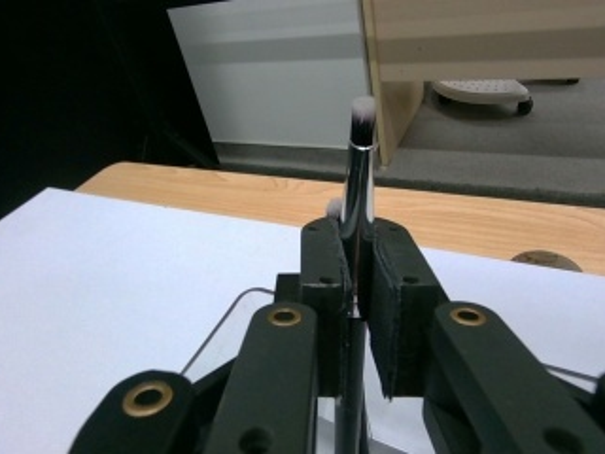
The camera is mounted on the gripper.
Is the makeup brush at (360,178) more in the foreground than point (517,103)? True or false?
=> true
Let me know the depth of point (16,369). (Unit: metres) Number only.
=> 0.297
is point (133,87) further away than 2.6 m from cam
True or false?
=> false
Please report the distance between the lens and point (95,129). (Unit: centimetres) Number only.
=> 138.3
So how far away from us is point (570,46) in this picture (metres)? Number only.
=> 1.047
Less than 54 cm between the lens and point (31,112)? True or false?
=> false
